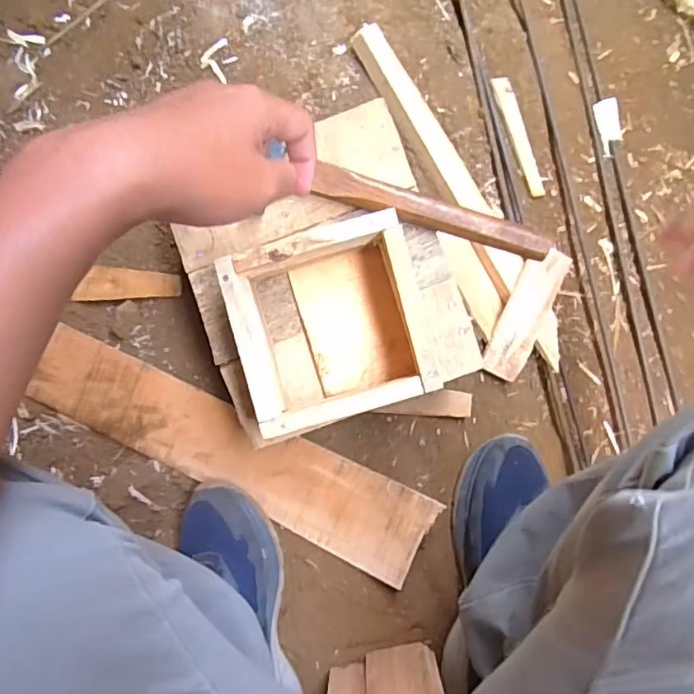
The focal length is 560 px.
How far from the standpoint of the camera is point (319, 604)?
588 millimetres

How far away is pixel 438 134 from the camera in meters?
0.609

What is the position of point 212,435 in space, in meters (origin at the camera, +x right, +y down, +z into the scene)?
(-0.149, 0.098, 0.615)

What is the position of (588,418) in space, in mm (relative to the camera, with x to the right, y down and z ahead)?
(289, 86, 667)

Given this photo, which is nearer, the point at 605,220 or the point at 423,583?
the point at 423,583

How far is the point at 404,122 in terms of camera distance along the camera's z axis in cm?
60.4

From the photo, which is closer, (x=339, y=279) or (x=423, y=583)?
(x=339, y=279)

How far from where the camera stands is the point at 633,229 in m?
0.692

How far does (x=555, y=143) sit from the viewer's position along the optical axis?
68.5 centimetres

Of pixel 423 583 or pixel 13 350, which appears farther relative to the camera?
pixel 423 583

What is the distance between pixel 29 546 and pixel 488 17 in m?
0.751

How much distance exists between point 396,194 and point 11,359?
0.369 meters

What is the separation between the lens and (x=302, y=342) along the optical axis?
518 mm

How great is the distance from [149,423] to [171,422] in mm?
26

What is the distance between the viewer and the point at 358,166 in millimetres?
518

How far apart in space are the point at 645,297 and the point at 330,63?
1.536 feet

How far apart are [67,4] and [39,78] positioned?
0.320 feet

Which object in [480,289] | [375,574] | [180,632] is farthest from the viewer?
[480,289]

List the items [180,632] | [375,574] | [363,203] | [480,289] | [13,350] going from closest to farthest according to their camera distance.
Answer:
[13,350]
[180,632]
[363,203]
[375,574]
[480,289]

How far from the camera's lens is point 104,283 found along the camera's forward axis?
0.653 metres

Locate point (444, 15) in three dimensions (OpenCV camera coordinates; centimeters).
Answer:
(12.0, -40.7, 68.2)

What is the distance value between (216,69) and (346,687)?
0.663 metres

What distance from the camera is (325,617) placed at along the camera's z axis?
1.923ft
